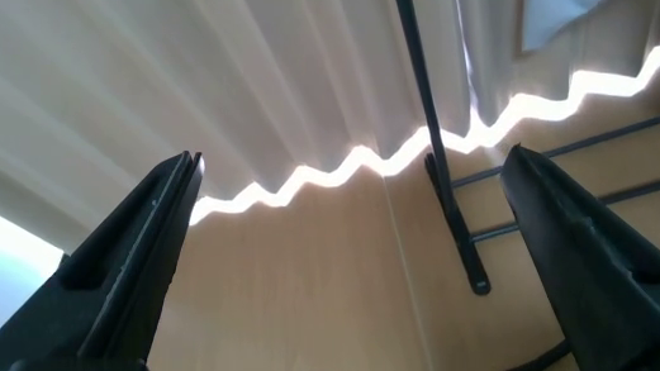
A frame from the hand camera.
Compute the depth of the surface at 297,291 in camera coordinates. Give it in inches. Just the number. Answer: 43.7
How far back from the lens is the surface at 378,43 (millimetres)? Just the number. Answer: 960
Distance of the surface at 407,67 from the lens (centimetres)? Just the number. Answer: 104.6
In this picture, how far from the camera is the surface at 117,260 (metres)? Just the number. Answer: 0.108
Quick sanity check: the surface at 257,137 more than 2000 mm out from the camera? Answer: no
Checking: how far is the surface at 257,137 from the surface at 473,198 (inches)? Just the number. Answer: 23.2
